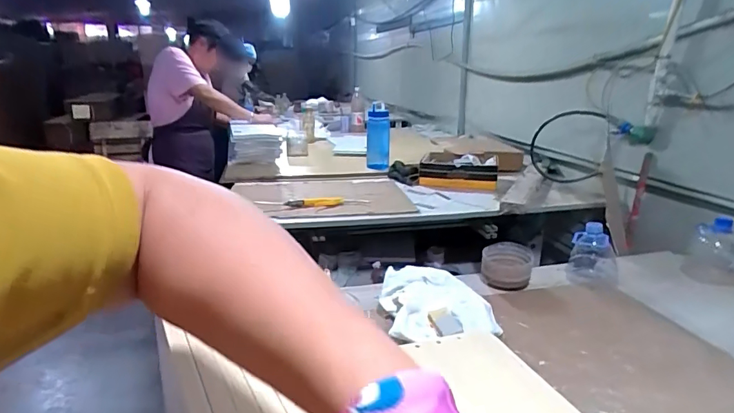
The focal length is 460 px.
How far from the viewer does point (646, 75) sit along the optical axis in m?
1.561

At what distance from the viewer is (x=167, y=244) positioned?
0.232 meters

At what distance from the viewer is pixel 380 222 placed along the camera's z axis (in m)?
1.628

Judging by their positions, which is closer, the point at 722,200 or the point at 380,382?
the point at 380,382

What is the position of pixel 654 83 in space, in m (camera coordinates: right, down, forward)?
(0.922, -0.394, 1.489)

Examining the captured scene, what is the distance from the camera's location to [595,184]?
5.952 ft

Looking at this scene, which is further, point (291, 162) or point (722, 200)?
point (291, 162)

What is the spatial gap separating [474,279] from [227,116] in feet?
7.133

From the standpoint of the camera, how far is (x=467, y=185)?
1.878m

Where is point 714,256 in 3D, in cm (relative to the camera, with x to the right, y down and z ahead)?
(76.1, 11.0, 101.7)

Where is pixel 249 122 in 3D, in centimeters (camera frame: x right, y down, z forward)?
(-68.5, -48.9, 271.5)

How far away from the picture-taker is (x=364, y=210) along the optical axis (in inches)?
64.50

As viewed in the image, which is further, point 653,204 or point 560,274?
point 653,204

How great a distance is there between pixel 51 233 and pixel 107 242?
2.4 centimetres

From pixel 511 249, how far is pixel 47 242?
943 mm

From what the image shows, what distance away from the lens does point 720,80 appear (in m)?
1.255

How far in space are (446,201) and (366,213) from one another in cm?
40.5

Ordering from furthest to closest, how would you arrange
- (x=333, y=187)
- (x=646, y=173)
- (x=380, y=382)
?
(x=333, y=187) → (x=646, y=173) → (x=380, y=382)

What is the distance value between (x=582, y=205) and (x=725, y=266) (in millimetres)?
701

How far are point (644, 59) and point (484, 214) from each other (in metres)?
0.733

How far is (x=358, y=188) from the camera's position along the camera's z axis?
207.4cm

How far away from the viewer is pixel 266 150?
237.5 centimetres

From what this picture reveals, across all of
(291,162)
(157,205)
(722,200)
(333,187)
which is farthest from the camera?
(291,162)
